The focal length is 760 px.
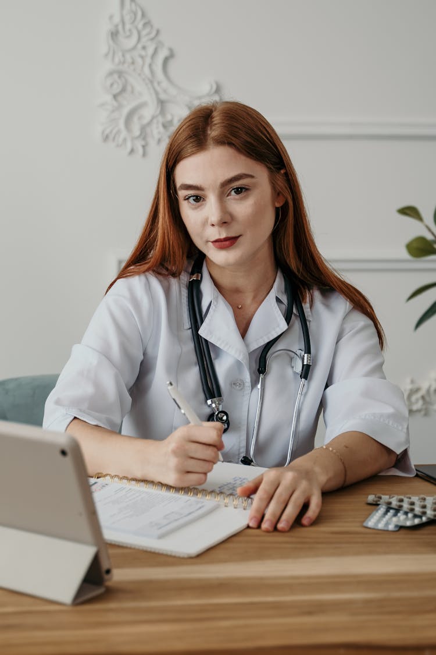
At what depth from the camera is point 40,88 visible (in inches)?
114

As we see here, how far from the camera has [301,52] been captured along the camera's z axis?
2.97m

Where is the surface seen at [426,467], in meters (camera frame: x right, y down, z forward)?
(0.49, 0.33, 1.80)

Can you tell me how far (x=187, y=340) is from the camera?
177 cm

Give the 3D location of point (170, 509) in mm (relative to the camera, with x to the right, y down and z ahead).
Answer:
(-72, 277, 1156)

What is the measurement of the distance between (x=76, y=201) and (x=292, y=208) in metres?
1.30

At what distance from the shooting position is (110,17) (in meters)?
2.87

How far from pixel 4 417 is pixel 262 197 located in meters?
0.81

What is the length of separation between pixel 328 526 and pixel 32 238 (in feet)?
6.89

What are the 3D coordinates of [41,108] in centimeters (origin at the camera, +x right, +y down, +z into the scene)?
(-67, -84, 290)

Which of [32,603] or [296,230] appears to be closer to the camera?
[32,603]

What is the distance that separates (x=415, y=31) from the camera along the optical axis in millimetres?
3014

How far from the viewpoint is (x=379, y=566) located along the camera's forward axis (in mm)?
971

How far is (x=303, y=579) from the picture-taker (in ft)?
3.03

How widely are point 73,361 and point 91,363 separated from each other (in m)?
0.05

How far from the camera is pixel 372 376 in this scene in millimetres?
1691

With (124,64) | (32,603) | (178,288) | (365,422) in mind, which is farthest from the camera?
(124,64)

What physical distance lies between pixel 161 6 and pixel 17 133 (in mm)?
731

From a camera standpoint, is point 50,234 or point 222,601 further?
point 50,234

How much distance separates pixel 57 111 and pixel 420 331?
1.68 m

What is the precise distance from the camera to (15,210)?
2.92 m

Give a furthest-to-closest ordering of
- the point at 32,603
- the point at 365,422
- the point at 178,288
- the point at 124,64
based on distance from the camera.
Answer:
the point at 124,64 > the point at 178,288 > the point at 365,422 > the point at 32,603

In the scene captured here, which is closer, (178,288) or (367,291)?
(178,288)
